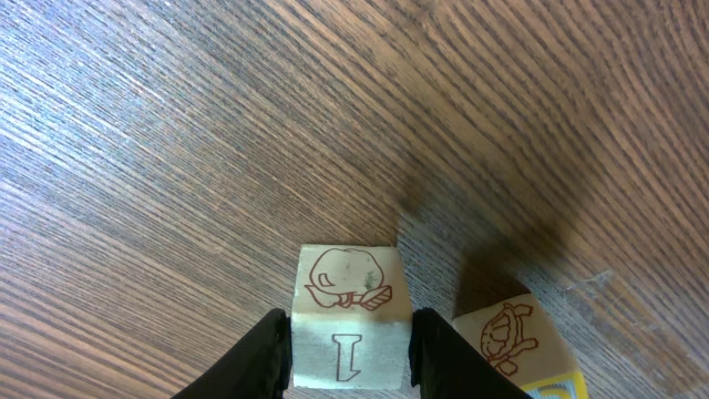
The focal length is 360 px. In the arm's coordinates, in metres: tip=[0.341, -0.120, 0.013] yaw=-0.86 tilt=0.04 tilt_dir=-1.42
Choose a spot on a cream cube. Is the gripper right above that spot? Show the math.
Cream cube: pixel (350, 314)
Where the gripper would land: (352, 327)
Error right in the image ~ 0.000 m
Error up in the image ~ 0.009 m
Image right, in the arm's axes = (cos(yaw), sin(yaw)) = (cos(-0.86), sin(-0.86)) = (0.652, -0.758)
Image up, in the arm's axes = (-sin(yaw), cos(yaw)) = (0.758, 0.652)
Move = error right * image right + error up * image up = 0.000 * (0.652, -0.758) + 0.009 * (0.758, 0.652) = (0.007, 0.006) m
New position = tip + move = (0.341, -0.120) + (0.007, 0.006) = (0.348, -0.114) m
Length of the move = sqrt(0.007**2 + 0.006**2) = 0.009 m
Lined up (within 0.02 m)? 0.009 < 0.02, so yes
